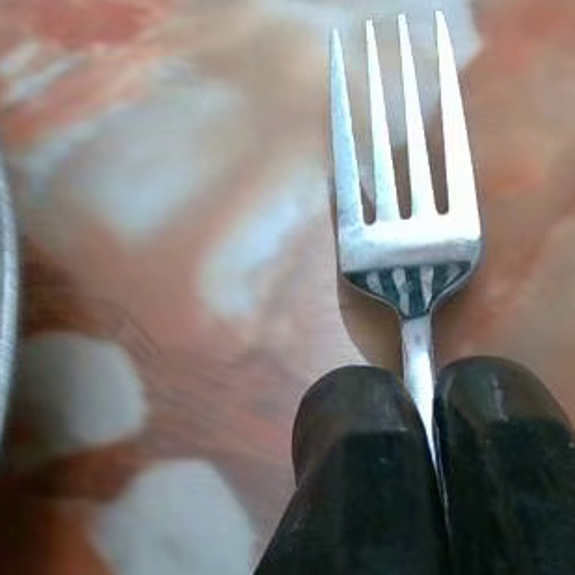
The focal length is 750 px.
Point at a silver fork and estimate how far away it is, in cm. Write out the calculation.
Location: (412, 261)
Endpoints: (336, 239), (481, 232)
Span in pixels = √((481 - 336)² + (239 - 232)²) = 145 px
Real span ≈ 2.5 cm
Depth = focal length × real span / span in pixels = 750 × 2.5 / 145 = 12.9 cm
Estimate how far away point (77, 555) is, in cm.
10.5
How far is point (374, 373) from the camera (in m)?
0.101
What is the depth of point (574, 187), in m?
0.137
